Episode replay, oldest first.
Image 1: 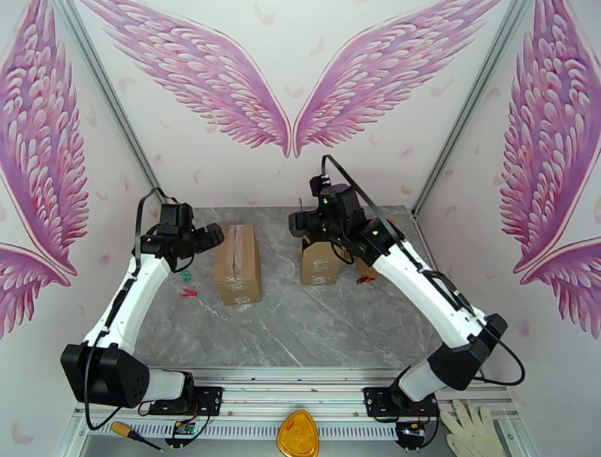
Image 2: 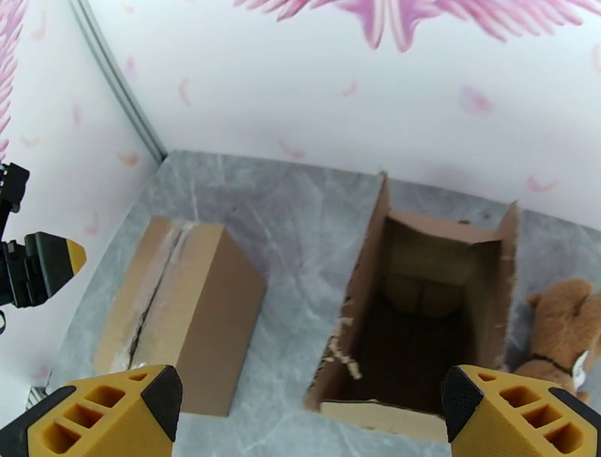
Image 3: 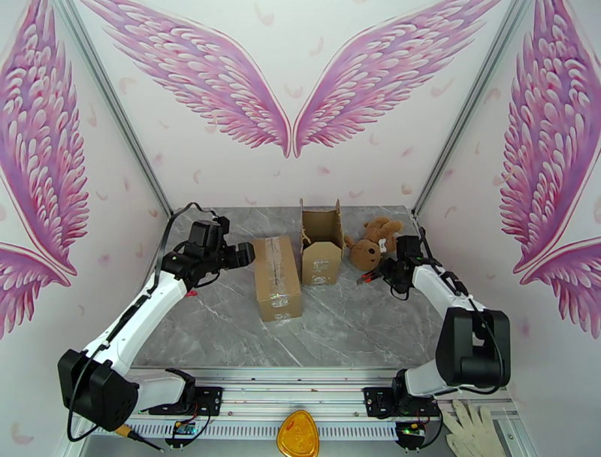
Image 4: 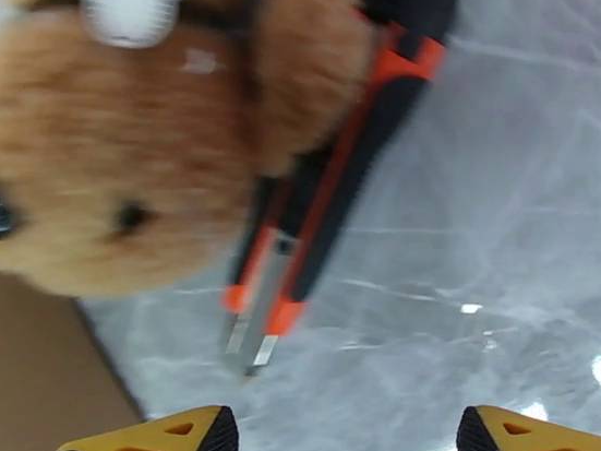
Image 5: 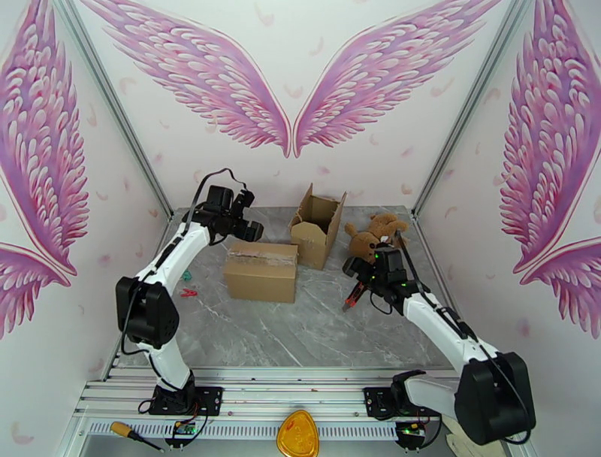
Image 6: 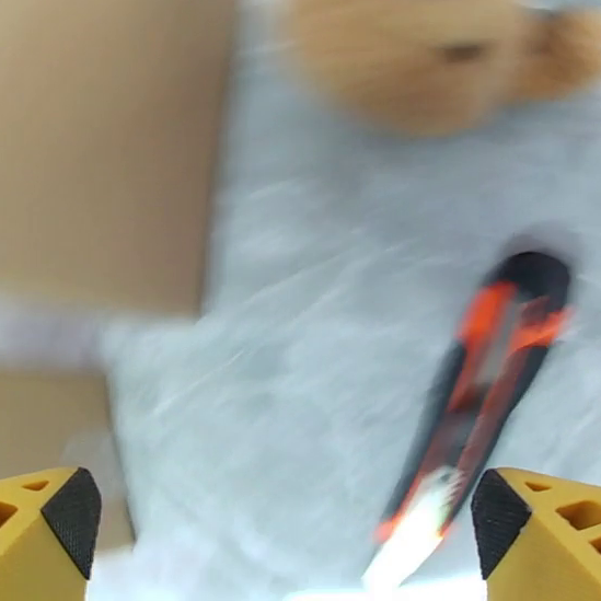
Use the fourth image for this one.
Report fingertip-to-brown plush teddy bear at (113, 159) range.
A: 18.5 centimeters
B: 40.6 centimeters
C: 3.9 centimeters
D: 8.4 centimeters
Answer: D
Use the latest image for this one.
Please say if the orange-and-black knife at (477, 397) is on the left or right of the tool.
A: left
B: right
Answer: B
